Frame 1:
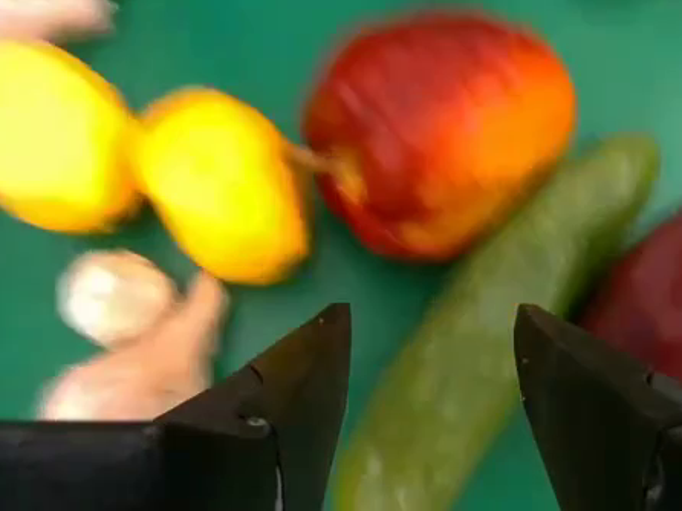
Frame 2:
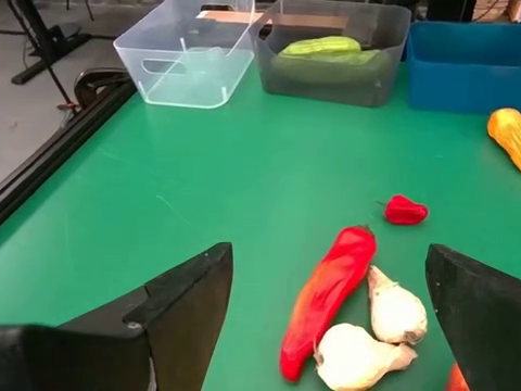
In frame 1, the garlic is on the left.
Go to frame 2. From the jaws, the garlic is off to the right as seen in the photo.
